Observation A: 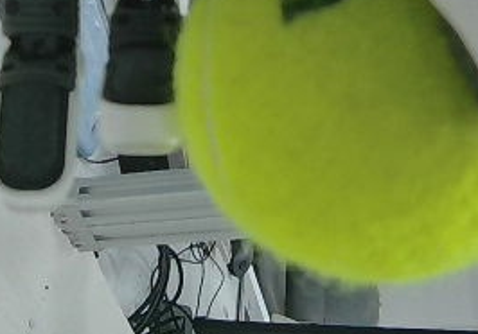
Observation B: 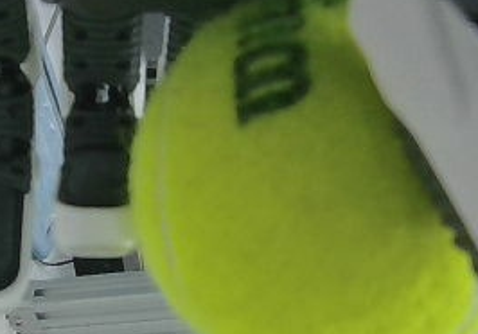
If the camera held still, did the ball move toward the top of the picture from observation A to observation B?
no
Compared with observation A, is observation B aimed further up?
yes
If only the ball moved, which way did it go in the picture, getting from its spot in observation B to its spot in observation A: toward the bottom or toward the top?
toward the top
